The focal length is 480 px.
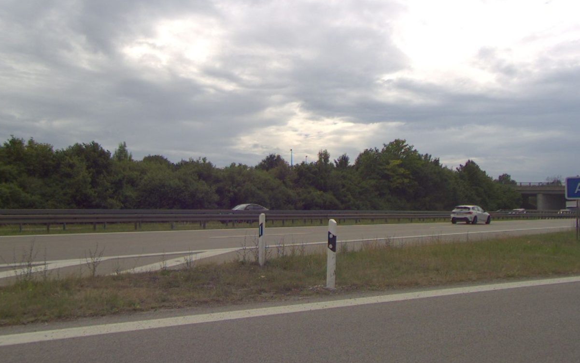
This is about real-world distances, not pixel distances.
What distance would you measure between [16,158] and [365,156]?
54732mm

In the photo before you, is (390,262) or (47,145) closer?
(390,262)

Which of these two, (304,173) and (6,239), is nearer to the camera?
(6,239)

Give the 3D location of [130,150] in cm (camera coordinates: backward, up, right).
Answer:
(-5181, 334, -1800)

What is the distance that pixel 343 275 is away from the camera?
27.6 ft

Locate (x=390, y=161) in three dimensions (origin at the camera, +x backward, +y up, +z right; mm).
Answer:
(-78352, 3030, 15750)

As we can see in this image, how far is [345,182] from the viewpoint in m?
68.8

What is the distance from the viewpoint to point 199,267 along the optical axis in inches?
349

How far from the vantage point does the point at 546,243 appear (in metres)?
17.2

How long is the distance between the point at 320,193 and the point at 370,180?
50.1 feet

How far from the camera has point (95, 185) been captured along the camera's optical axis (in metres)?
38.2

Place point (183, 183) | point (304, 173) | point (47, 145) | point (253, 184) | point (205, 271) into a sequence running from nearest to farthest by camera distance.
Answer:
point (205, 271) → point (47, 145) → point (183, 183) → point (253, 184) → point (304, 173)

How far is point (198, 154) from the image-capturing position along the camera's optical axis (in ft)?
197

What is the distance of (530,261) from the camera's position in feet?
38.6

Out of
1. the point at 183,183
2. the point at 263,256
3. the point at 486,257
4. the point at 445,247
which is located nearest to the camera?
the point at 263,256

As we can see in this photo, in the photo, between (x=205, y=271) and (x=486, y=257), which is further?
(x=486, y=257)

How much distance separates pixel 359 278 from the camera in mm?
8354

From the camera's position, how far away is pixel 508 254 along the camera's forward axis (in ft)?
45.8

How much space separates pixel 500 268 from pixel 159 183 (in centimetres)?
3737

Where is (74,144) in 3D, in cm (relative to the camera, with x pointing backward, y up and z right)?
(-4100, 327, -1947)

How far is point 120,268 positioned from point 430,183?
79843mm

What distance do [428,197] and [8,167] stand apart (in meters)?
65.8

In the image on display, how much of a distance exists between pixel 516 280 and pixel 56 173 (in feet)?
125
